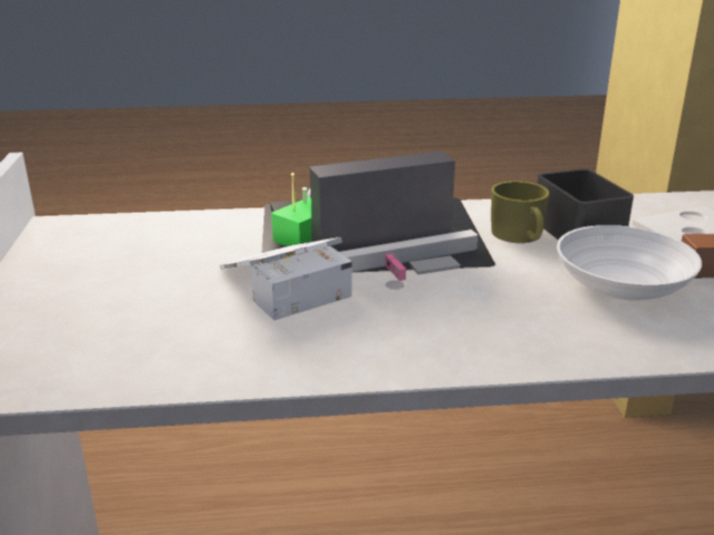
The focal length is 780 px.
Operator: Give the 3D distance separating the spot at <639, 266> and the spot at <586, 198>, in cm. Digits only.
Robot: 21.0
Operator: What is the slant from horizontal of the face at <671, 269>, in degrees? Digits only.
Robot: 41
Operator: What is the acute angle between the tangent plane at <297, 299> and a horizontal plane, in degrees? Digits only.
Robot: 90
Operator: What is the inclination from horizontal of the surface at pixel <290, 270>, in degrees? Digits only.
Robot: 0
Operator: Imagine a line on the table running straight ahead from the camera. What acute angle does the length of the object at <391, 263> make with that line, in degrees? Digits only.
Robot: 20
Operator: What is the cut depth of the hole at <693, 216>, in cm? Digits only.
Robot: 0.6
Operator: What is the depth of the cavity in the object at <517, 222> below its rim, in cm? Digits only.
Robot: 6.4
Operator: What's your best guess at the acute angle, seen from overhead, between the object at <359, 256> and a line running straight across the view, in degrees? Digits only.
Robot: 21
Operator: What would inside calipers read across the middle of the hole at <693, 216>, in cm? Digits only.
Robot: 4.3
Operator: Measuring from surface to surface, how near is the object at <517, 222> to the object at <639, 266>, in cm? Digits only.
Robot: 4.5
